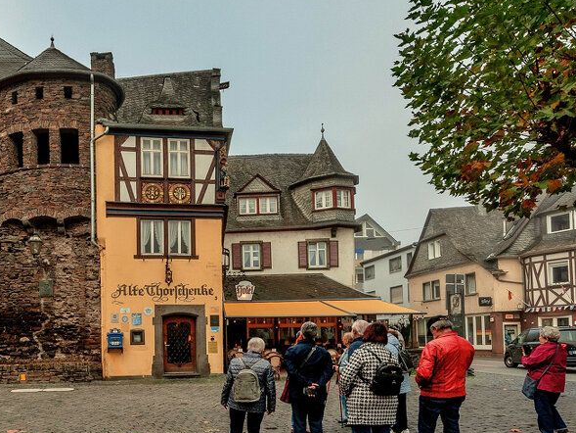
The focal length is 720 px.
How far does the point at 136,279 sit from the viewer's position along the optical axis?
24.3 metres

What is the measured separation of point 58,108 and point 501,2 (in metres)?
16.4

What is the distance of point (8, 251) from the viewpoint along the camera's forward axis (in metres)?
23.5

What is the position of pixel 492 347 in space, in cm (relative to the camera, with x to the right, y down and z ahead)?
(1198, 775, 4622)

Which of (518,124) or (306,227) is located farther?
(306,227)

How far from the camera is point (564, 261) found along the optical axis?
43.5 meters

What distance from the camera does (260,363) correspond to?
28.5 ft

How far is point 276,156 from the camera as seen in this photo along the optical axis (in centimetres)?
4583

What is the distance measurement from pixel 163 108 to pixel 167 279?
6.38m

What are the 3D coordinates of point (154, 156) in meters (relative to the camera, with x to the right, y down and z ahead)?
(-4.70, -2.10, 24.79)

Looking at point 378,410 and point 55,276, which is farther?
point 55,276

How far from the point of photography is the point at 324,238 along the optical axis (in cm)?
4138

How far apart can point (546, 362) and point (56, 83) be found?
18.7 meters

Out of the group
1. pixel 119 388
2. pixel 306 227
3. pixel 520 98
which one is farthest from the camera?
pixel 306 227

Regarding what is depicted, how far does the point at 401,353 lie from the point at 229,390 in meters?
4.15

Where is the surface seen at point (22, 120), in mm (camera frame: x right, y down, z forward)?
(-9075, -3260, 23546)

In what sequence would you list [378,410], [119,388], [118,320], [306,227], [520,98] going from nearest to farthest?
[378,410]
[520,98]
[119,388]
[118,320]
[306,227]

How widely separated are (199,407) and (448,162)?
688 cm

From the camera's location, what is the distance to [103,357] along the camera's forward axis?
23.8m

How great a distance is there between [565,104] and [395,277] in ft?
161

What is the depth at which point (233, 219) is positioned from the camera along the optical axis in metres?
42.1

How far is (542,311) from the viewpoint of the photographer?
145 ft
